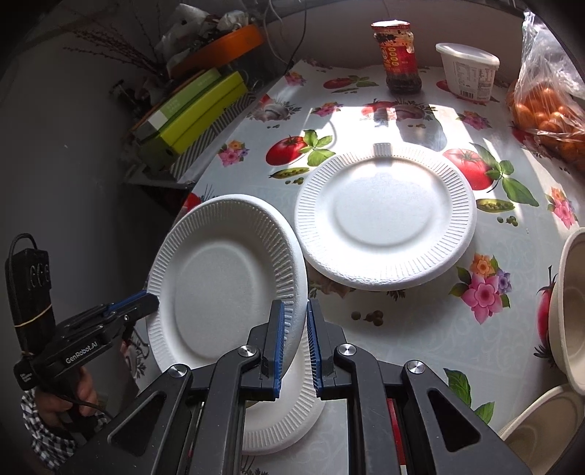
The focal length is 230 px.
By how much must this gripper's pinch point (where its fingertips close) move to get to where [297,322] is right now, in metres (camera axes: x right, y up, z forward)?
(0.001, -0.005, -0.011)

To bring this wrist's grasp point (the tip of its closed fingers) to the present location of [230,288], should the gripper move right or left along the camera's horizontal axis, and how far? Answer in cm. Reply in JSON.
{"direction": "left", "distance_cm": 4.7}

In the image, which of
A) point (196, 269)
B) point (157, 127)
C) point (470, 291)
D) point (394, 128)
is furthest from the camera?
point (157, 127)

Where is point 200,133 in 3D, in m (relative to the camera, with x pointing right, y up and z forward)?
(-0.211, 0.262, 0.433)

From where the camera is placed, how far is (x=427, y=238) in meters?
0.157

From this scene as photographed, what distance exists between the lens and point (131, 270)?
887mm

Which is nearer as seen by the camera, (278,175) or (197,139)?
(278,175)

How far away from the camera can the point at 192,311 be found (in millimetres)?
169

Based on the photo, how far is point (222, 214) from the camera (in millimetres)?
176

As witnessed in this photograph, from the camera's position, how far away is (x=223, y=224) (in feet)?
0.580

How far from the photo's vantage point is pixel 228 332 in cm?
14.8

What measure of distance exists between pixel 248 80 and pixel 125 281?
100.3cm

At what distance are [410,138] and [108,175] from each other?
1.104m

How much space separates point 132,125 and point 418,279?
1069 millimetres

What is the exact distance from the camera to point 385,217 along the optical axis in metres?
0.190

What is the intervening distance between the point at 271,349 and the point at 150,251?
1133mm

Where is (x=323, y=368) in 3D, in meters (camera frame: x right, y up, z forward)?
(0.011, -0.043, 0.072)

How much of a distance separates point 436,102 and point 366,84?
158mm

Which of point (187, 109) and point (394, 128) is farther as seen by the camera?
point (187, 109)

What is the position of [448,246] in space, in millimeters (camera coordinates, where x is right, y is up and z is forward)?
(117, 1, 138)

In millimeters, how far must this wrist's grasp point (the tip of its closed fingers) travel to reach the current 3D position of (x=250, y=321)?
36

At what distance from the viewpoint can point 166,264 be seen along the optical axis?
191 mm

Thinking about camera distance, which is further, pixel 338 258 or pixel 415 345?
pixel 338 258

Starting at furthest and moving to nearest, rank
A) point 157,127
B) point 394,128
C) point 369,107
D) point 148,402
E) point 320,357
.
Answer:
point 157,127, point 369,107, point 394,128, point 320,357, point 148,402

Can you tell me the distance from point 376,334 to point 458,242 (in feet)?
0.307

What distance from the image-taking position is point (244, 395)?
65 millimetres

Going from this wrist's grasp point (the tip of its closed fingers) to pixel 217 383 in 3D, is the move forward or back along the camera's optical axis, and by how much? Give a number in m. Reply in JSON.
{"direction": "back", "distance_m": 0.069}
